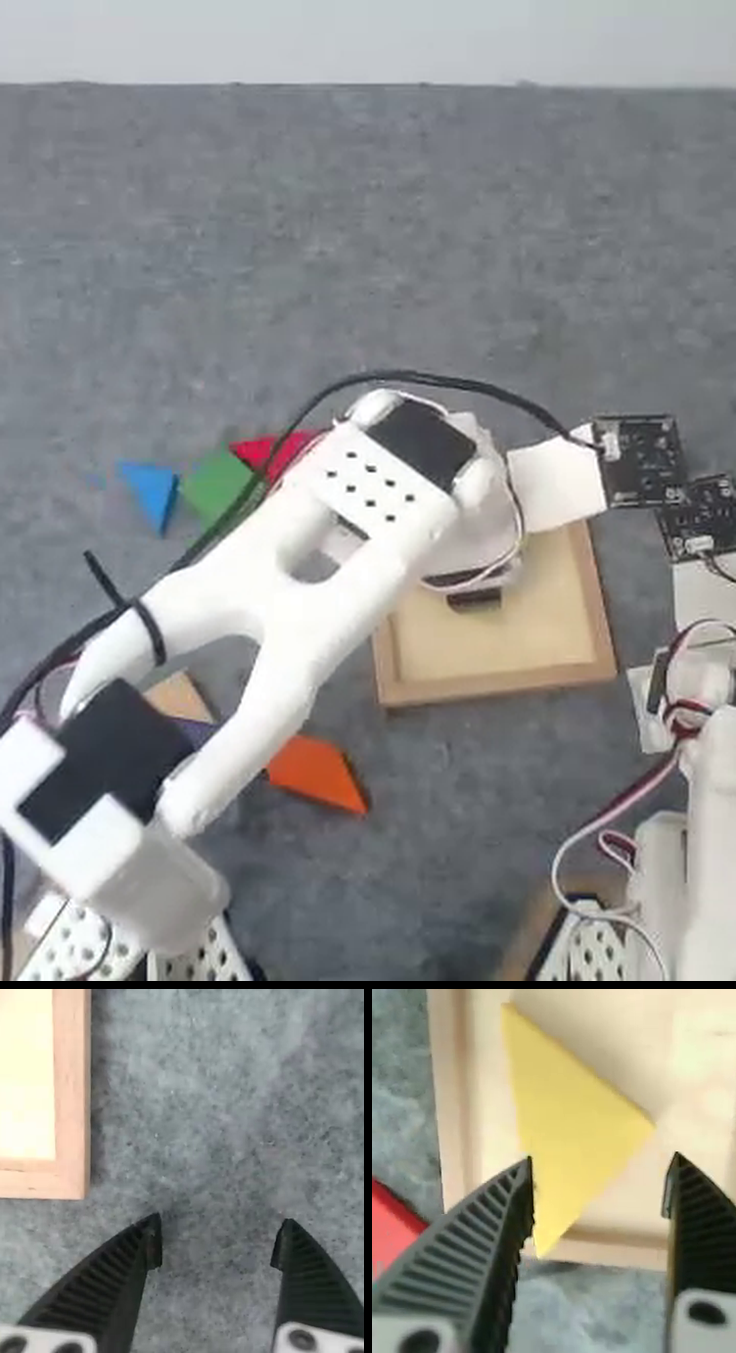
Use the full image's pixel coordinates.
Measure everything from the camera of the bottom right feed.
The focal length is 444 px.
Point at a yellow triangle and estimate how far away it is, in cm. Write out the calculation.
Pixel: (572, 1121)
Edges: (517, 1130), (644, 1111)
Span in the image = √((644 - 517)² + (1130 - 1111)²) = 128 px
True span ≈ 4.5 cm
Distance from the camera = focal length × true span / span in the image = 444 × 4.5 / 128 = 15.6 cm
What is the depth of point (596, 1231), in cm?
17.2
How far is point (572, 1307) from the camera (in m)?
0.185
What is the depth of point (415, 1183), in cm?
17.7
